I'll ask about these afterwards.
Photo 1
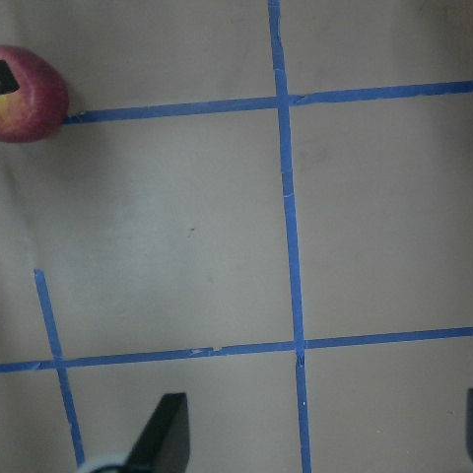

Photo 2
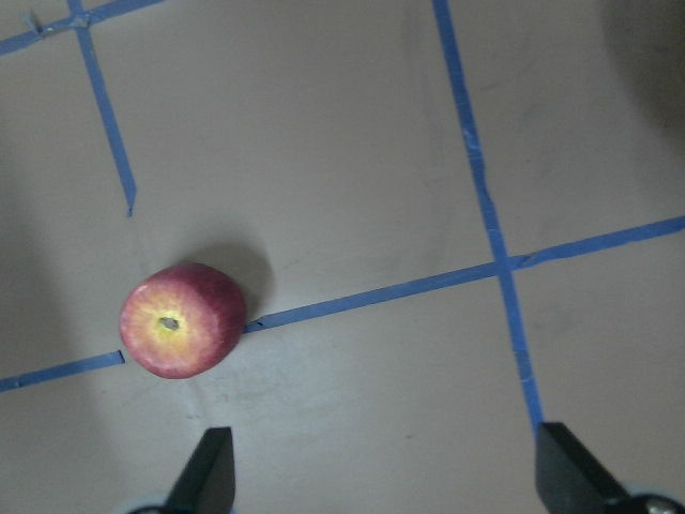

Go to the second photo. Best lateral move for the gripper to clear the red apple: right.
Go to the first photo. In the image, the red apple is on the left.
